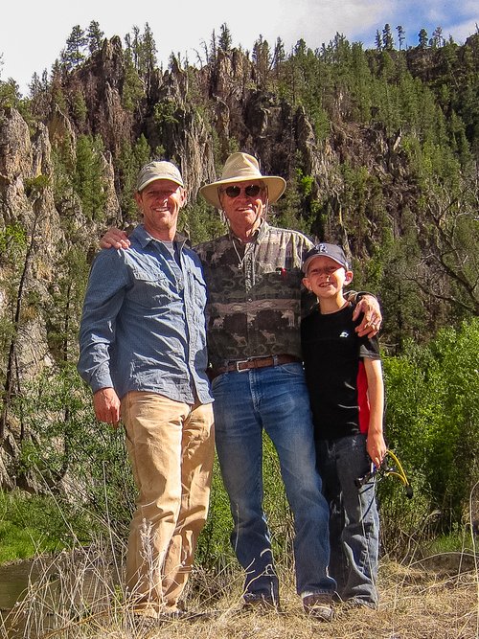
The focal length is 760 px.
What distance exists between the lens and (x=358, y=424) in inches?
170

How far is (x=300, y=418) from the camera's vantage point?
4.32 meters

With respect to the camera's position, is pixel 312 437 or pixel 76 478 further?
pixel 76 478

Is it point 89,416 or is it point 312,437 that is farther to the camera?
point 89,416

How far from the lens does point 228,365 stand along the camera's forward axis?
4.51 metres

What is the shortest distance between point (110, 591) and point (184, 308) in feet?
5.11

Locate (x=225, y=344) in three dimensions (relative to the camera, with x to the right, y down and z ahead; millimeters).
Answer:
(-83, 148, 4527)

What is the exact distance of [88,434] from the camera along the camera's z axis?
1706 centimetres

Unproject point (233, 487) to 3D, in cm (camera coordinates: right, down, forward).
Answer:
(-4, 98, 443)

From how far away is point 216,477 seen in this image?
14656 mm

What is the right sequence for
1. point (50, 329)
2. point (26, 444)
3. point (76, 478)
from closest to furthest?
1. point (76, 478)
2. point (26, 444)
3. point (50, 329)

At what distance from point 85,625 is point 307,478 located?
1.39m

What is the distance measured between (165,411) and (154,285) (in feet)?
2.33

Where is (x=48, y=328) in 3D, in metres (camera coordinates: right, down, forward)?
(-9.54, 0.43, 37.94)

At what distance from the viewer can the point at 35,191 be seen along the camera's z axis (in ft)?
151

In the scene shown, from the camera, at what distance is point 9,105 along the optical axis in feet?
161

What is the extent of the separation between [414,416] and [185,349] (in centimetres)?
1445

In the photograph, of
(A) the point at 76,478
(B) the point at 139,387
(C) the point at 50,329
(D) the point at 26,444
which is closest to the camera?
(B) the point at 139,387

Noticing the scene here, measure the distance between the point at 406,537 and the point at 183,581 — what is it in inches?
424

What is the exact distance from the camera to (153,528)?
3961mm

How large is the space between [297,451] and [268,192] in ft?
5.64

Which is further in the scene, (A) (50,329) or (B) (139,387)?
(A) (50,329)

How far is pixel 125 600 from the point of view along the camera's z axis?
3711 millimetres
